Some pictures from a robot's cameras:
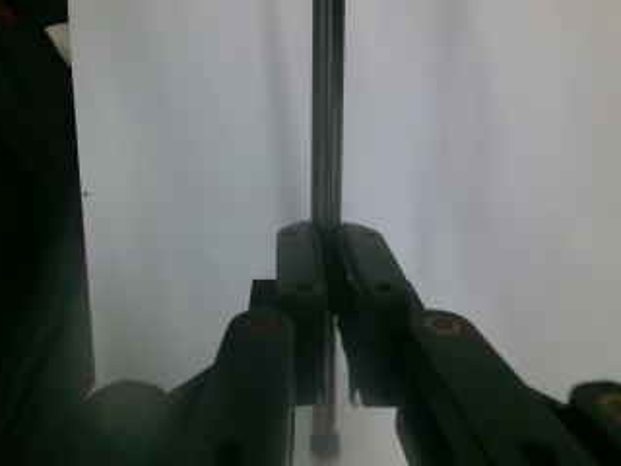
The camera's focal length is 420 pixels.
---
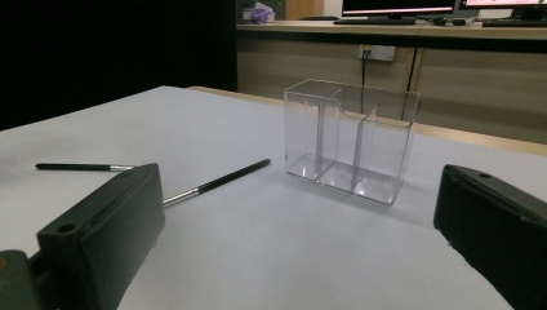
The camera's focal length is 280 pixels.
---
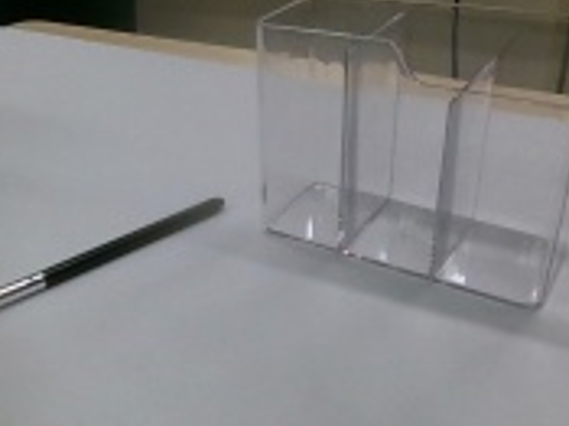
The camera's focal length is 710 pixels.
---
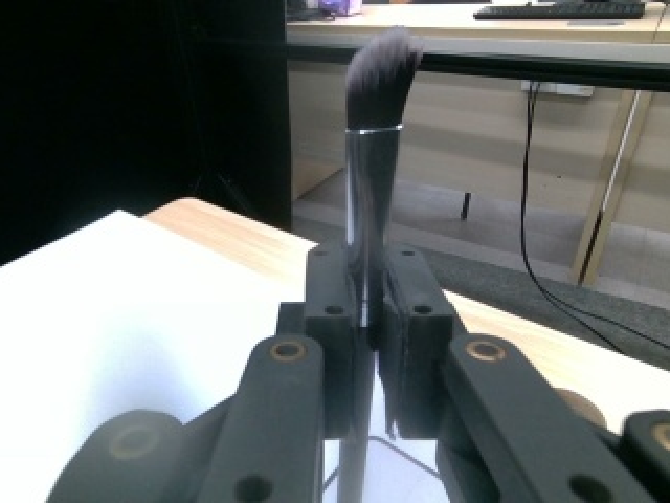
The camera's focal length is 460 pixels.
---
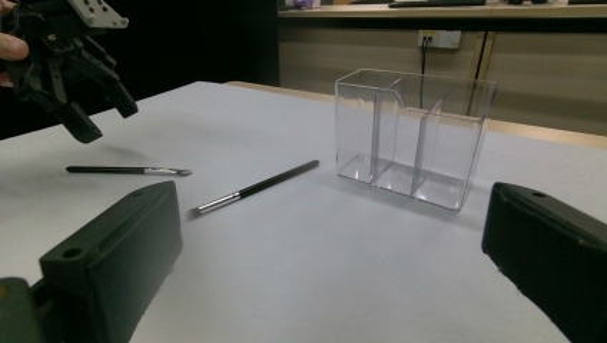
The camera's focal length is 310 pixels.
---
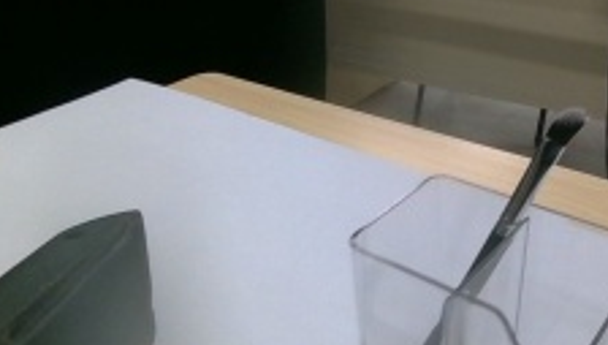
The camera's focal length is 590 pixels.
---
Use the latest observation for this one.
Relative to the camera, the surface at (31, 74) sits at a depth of 108.3 cm.
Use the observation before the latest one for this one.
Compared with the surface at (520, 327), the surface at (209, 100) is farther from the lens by 41.1 cm.
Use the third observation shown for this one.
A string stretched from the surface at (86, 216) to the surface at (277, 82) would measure 12.5 cm.
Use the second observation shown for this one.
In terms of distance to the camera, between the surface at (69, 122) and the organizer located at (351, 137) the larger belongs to the surface at (69, 122).
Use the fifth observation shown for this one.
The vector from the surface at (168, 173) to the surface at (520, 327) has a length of 34.4 cm.
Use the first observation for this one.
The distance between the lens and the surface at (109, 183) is 18.3 cm.
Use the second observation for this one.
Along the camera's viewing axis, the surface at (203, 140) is 42.8 cm out.
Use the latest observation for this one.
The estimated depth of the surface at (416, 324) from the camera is 20.1 cm.
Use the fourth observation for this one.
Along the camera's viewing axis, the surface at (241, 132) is 135.7 cm out.
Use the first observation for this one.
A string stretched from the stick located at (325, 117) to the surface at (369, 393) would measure 5.4 cm.
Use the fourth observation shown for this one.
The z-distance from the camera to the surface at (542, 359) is 37.3 cm.
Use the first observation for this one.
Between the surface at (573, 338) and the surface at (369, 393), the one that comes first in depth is the surface at (369, 393).
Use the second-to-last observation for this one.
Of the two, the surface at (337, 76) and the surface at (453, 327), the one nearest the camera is the surface at (453, 327).
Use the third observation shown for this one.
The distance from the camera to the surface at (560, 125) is 25.2 cm.
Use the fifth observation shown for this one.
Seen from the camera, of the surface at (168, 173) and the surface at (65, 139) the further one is the surface at (65, 139).
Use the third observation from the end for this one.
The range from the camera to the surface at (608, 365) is 36.5 cm.
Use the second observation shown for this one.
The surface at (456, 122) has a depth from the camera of 135.5 cm.
